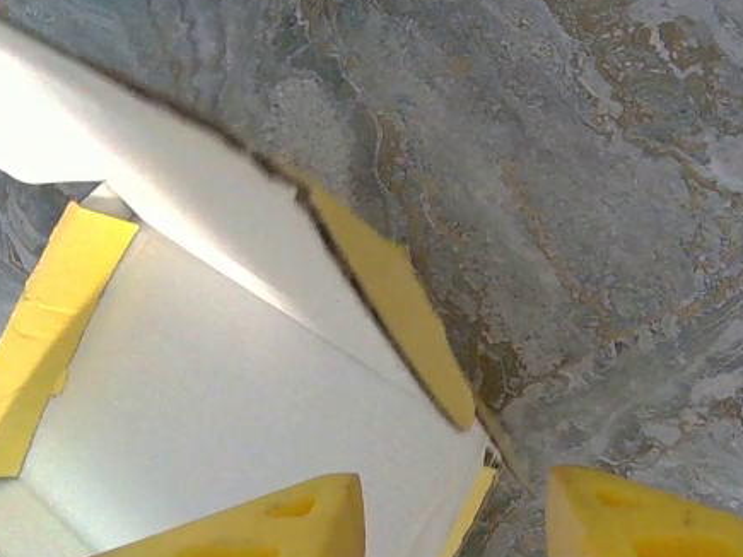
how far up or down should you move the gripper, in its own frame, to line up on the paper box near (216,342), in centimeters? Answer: Down 8.0 cm
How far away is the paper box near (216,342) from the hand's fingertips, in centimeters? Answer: About 20.5 cm
